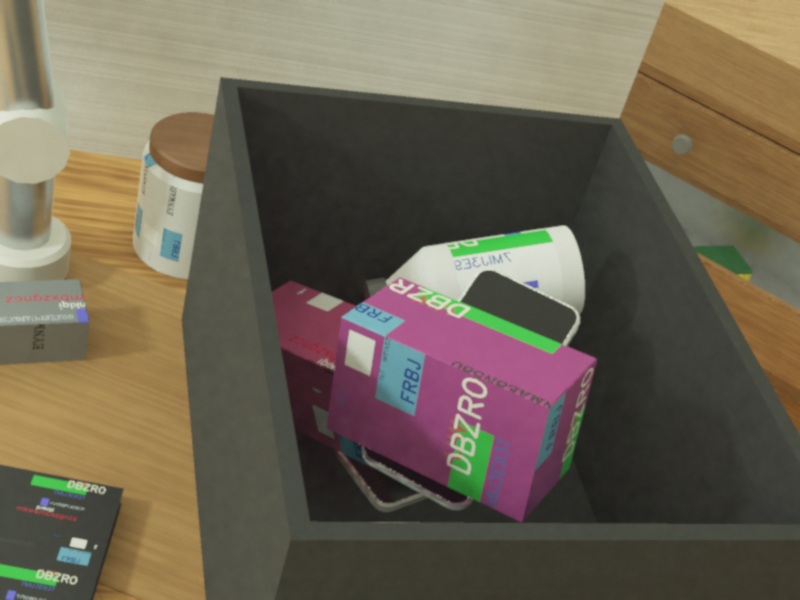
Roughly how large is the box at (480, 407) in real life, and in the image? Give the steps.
Real size ~ 14.8 cm
Endpoints: (337, 348), (574, 446)
Size in the image = sqrt((574 - 337)**2 + (446 - 348)**2) = 256 px
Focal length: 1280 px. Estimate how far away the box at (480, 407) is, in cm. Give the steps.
Depth = focal length * real size / size in the image = 1280 * 14.8 / 256 = 74.0 cm
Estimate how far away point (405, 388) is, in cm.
71.4
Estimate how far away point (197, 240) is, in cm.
94.1
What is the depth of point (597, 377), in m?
0.949
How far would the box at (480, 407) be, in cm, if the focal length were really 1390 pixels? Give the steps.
Depth = focal length * real size / size in the image = 1390 * 14.8 / 256 = 80.4 cm
